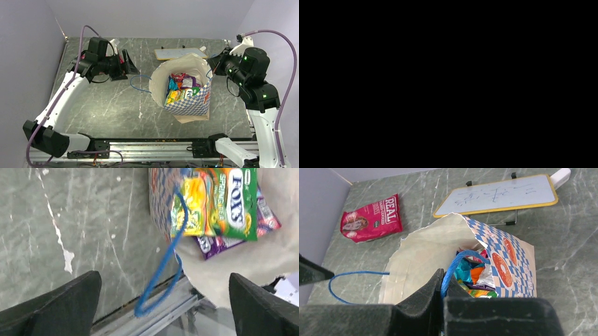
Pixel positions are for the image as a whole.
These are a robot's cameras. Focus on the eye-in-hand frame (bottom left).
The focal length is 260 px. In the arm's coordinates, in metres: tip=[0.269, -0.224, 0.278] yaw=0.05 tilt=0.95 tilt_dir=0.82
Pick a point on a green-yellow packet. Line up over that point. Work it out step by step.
Green-yellow packet: pixel (227, 199)
Where the gripper would land: (33, 222)
Gap right in the picture ≈ 0.238 m
Gap up in the picture ≈ 0.024 m
Picture right, in the arm's axes = (cos(yaw), sin(yaw)) = (cos(0.05), sin(0.05)) = (0.999, 0.050)
Picture up, in the arm's axes = (-sin(yaw), cos(yaw)) = (-0.050, 0.999)
Move = gap right × picture right + gap up × picture up = 0.238 × (0.999, 0.050) + 0.024 × (-0.050, 0.999) = (0.237, 0.036) m
Target = tip + move = (0.269, -0.224) + (0.237, 0.036) = (0.506, -0.188) m
Length of the move = √(0.237² + 0.036²) = 0.240 m
Lined up before the move (within 0.02 m)? 0.240 ≥ 0.02, so no
